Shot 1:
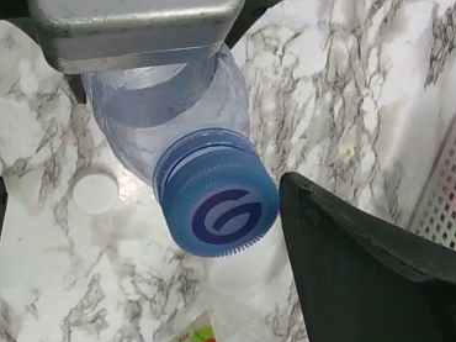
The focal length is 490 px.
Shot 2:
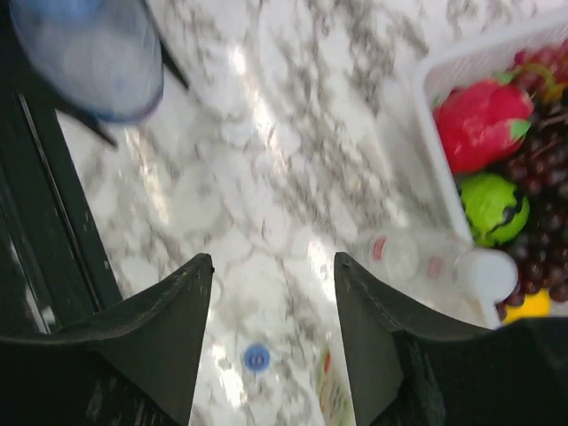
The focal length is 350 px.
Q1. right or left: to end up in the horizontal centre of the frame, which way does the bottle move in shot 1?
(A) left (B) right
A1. B

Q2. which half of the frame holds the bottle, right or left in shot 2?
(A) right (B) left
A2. A

